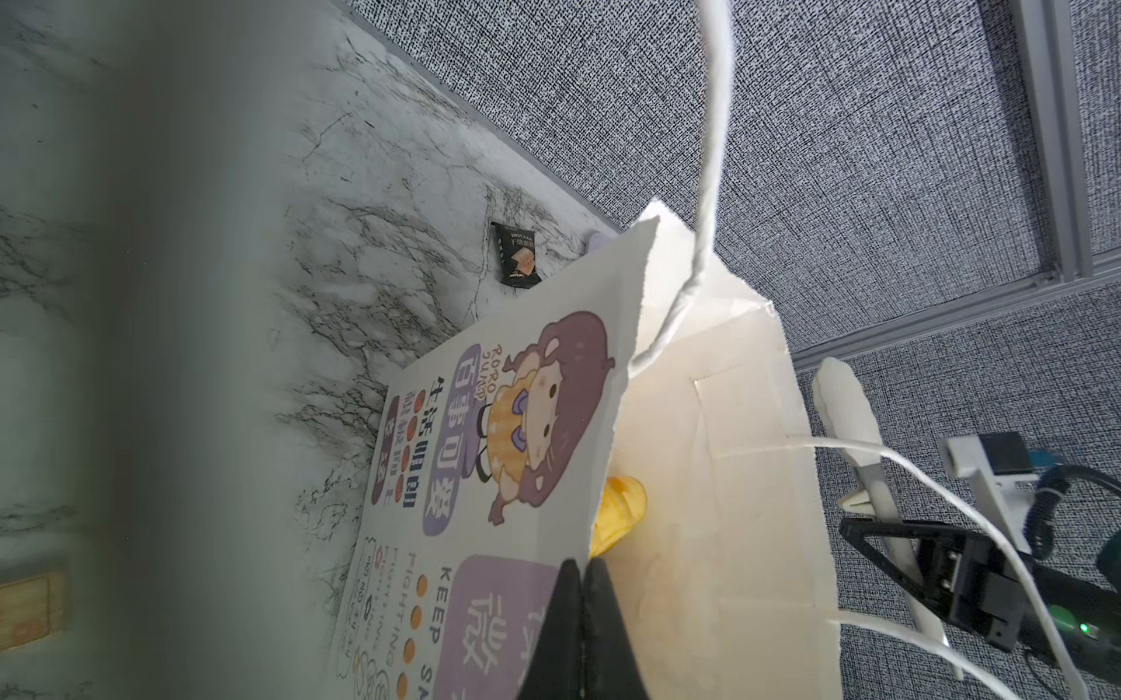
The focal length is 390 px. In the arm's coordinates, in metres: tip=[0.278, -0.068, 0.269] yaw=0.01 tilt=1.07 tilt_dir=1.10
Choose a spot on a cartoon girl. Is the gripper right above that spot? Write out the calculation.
Cartoon girl: at (535, 424)
Going straight down, the gripper lands at: (511, 576)
Gap right in the picture ≈ 0.002 m
Gap up in the picture ≈ 0.040 m
Picture right, in the arm's axes = (cos(yaw), sin(yaw)) = (cos(0.01), sin(0.01)) = (1.000, 0.010)
Picture up, in the arm's axes = (-sin(yaw), cos(yaw)) = (-0.010, 1.000)
Move = gap right * picture right + gap up * picture up = 0.002 * (1.000, 0.010) + 0.040 * (-0.010, 1.000) = (0.002, 0.040) m
Target = tip + move = (0.278, -0.068) + (0.002, 0.040) = (0.280, -0.028) m
Distance to move = sqrt(0.002^2 + 0.040^2) = 0.040 m
Lined up (within 0.02 m)? 0.040 >= 0.02, so no
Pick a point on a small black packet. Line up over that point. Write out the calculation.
Small black packet: at (515, 239)
Going straight down, the gripper lands at: (511, 576)
Gap right in the picture ≈ 0.117 m
Gap up in the picture ≈ 0.305 m
Picture right, in the arm's axes = (cos(yaw), sin(yaw)) = (cos(0.01), sin(0.01)) = (1.000, 0.010)
Picture up, in the arm's axes = (-sin(yaw), cos(yaw)) = (-0.010, 1.000)
Move = gap right * picture right + gap up * picture up = 0.117 * (1.000, 0.010) + 0.305 * (-0.010, 1.000) = (0.114, 0.306) m
Target = tip + move = (0.278, -0.068) + (0.114, 0.306) = (0.392, 0.238) m
Distance to move = sqrt(0.114^2 + 0.306^2) = 0.327 m
Lined up before moving (within 0.02 m)? 0.327 >= 0.02, so no
